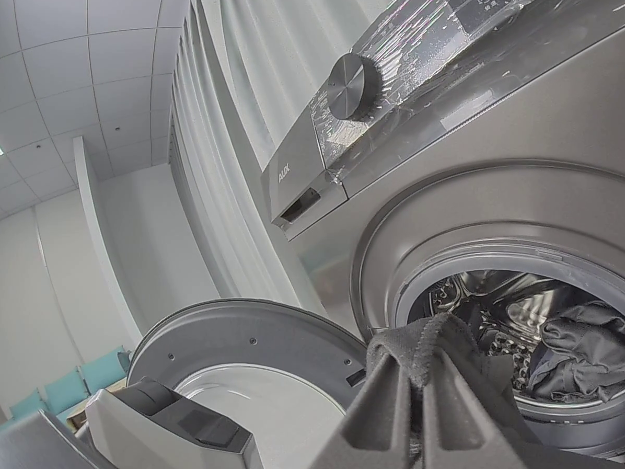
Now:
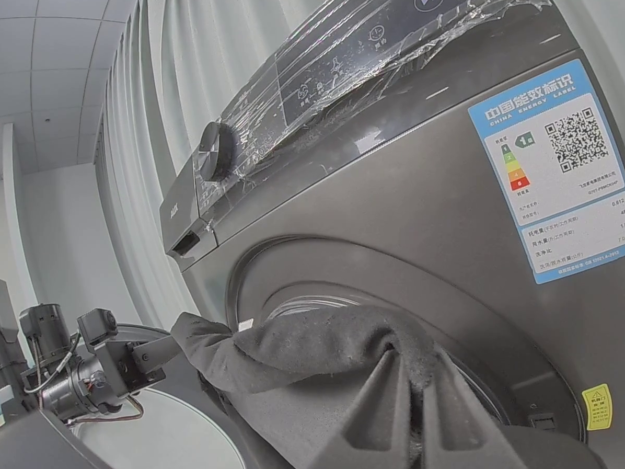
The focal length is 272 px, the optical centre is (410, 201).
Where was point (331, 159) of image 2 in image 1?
[526, 67]
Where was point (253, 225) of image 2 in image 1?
[405, 163]
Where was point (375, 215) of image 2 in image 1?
[586, 124]
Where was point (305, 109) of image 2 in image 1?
[494, 12]
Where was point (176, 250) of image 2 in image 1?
[284, 216]
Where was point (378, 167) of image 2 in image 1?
[592, 67]
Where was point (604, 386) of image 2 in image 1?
out of view
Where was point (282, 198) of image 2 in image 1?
[453, 122]
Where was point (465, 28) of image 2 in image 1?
out of view
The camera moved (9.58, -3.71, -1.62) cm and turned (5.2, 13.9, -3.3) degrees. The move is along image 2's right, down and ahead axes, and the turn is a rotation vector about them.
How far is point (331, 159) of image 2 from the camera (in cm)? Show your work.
Match in image 1: (526, 67)
Lens distortion: too large to triangulate
Depth ≈ 19.0 cm
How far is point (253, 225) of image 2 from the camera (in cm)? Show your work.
Match in image 1: (405, 163)
Lens distortion: too large to triangulate
Depth ≈ 24.6 cm
